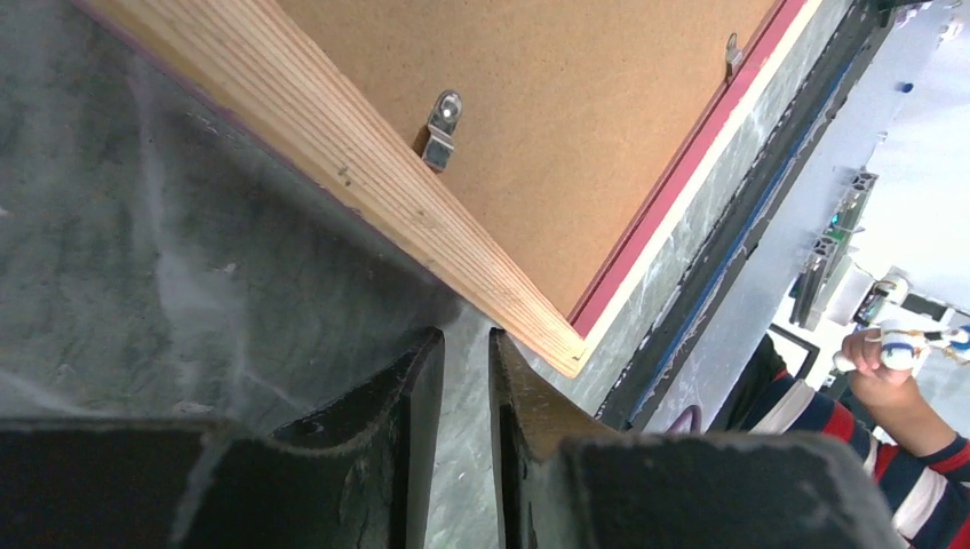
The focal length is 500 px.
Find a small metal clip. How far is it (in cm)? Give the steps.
Pixel: (446, 113)
Edge pixels: (433, 171), (450, 90)
Span in the image = sqrt((450 - 433)**2 + (171 - 90)**2) = 83 px
Real span ~ 1.9 cm
Distance = focal length * real span / span in the image = 500 * 1.9 / 83 = 11.4 cm
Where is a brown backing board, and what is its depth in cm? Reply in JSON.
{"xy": [583, 79], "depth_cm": 14.6}
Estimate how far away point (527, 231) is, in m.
0.158
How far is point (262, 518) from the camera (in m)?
0.040
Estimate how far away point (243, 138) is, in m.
0.086
